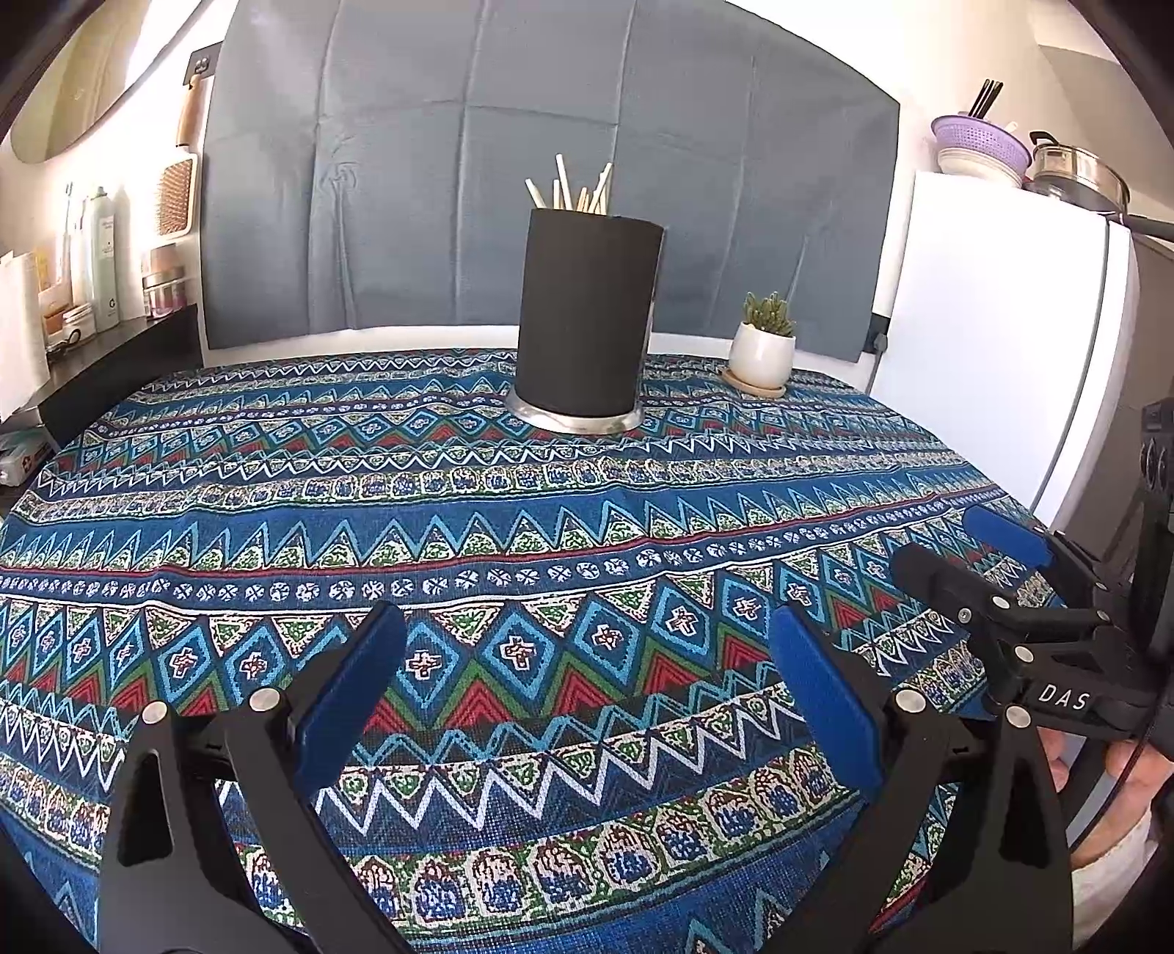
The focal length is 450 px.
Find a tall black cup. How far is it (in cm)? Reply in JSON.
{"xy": [588, 282], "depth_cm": 29.1}
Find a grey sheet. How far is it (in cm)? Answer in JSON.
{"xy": [373, 144], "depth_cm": 41.0}
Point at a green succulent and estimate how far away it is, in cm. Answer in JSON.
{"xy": [768, 316], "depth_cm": 47.5}
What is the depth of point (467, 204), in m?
0.493
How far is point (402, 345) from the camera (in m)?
0.569
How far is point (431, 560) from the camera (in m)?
0.202
